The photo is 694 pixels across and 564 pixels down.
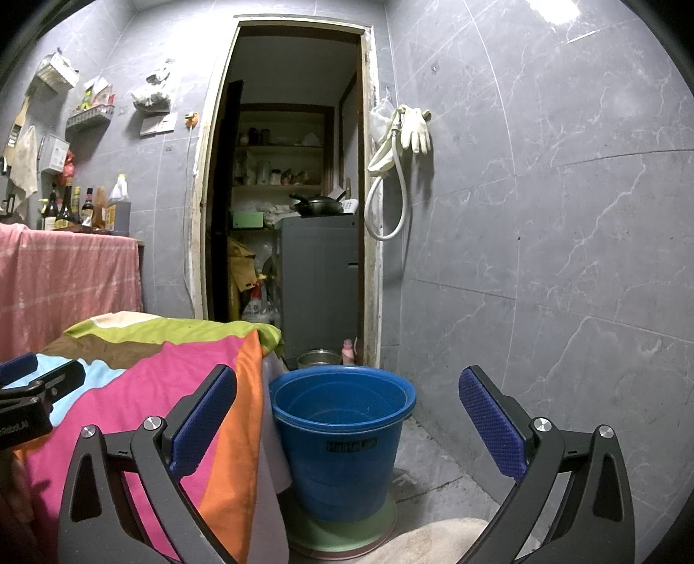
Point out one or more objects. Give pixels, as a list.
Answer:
- green disc (343,527)

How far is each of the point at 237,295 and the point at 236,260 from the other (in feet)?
0.82

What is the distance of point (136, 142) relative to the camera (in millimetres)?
723

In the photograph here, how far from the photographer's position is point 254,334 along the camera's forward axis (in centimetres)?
42.2

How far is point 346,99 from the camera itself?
1.83 m

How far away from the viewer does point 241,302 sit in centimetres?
185.8

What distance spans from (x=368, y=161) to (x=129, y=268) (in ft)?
3.32

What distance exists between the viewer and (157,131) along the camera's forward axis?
74.2 cm

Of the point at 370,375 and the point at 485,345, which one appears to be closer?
the point at 370,375

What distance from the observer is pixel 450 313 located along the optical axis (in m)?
0.79

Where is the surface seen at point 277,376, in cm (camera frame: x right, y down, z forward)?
(-13.6, 17.9, 51.3)

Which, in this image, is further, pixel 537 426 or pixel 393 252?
pixel 393 252

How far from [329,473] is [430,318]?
2.181 ft

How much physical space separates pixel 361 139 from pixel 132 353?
1174 millimetres

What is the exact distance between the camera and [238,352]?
37.2cm

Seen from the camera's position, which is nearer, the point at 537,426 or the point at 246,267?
the point at 537,426

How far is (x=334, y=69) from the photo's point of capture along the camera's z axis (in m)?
1.49

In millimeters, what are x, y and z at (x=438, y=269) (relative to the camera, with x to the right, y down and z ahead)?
(312, -66, 843)
